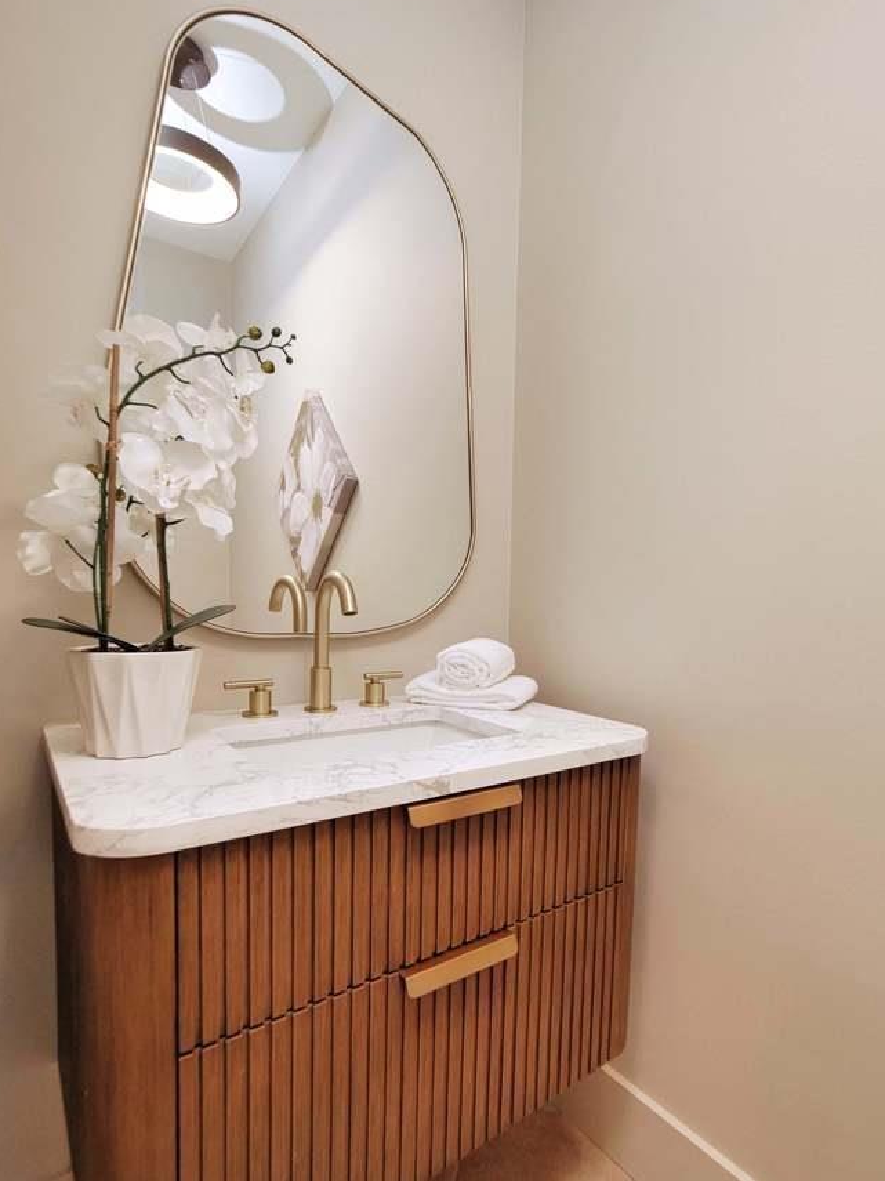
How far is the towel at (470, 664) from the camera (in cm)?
118.2
